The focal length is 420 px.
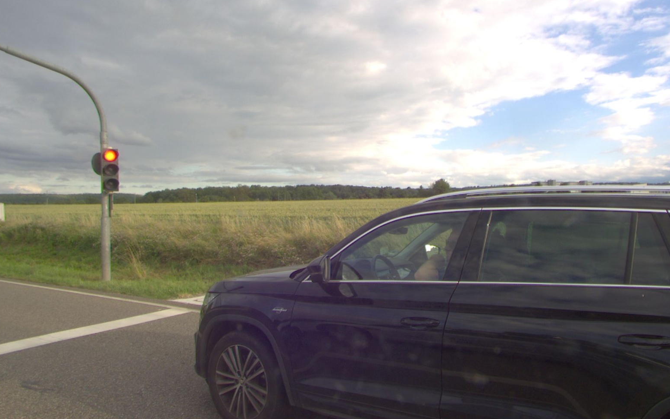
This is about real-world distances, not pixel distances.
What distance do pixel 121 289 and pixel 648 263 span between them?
385 inches

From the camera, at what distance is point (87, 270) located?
13.9m

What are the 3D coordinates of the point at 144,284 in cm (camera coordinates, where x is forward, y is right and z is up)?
(995, -446, -169)

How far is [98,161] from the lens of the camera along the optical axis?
11.6 meters

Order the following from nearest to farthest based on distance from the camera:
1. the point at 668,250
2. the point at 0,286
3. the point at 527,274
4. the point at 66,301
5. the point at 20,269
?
the point at 668,250, the point at 527,274, the point at 66,301, the point at 0,286, the point at 20,269

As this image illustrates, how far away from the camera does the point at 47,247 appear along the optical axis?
1977 cm

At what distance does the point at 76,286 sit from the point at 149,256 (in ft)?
16.1

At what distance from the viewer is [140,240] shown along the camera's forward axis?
15.7m

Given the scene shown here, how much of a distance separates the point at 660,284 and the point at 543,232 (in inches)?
22.0

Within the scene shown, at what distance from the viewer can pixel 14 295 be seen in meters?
8.87

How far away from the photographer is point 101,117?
456 inches

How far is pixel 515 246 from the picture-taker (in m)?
2.29

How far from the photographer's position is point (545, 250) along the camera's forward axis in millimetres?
2251

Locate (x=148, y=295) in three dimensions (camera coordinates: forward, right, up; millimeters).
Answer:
(8838, -3879, -1731)

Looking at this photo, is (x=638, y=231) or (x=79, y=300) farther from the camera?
(x=79, y=300)

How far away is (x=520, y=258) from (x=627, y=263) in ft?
1.97

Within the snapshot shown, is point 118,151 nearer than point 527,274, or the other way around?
point 527,274

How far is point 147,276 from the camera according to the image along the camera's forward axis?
40.6 ft

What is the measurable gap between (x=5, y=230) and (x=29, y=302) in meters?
19.8

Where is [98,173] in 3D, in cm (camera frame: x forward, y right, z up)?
(1163, -644, 93)

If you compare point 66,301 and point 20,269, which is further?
point 20,269

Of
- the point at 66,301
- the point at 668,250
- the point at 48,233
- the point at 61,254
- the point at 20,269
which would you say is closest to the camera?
the point at 668,250

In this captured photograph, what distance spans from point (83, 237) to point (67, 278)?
9123 mm
